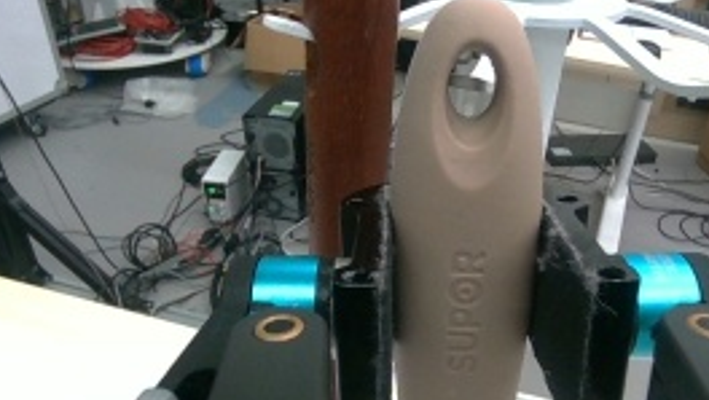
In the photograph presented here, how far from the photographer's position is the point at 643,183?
204.8 cm

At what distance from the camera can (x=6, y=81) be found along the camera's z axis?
2.212 metres

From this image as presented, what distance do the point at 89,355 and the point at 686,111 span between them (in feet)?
7.723

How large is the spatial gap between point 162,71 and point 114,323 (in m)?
2.425

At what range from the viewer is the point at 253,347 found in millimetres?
66

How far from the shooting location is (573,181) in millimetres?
2071

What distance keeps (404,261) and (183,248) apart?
1.704 metres

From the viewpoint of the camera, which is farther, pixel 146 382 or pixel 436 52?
pixel 146 382

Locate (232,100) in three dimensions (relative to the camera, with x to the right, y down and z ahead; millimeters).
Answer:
(-535, -440, 2646)

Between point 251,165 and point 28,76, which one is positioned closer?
point 251,165

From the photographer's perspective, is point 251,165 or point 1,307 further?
point 251,165

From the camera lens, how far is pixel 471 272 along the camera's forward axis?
0.089 m

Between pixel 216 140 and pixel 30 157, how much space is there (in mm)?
660

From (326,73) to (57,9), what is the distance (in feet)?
9.845

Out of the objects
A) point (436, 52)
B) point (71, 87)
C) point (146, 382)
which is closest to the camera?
point (436, 52)

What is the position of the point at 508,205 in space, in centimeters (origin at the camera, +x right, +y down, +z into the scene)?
(2.3, 0.1, 8.5)

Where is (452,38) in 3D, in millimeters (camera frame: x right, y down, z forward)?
(14, -23, 82)

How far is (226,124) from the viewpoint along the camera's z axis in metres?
2.446

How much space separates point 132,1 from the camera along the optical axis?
285.2cm

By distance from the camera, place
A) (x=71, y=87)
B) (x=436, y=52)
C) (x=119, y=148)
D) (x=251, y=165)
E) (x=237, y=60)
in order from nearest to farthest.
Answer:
1. (x=436, y=52)
2. (x=251, y=165)
3. (x=119, y=148)
4. (x=71, y=87)
5. (x=237, y=60)

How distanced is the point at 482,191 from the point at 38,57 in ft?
8.551

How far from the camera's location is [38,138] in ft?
7.632

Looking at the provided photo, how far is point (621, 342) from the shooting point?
2.90 inches
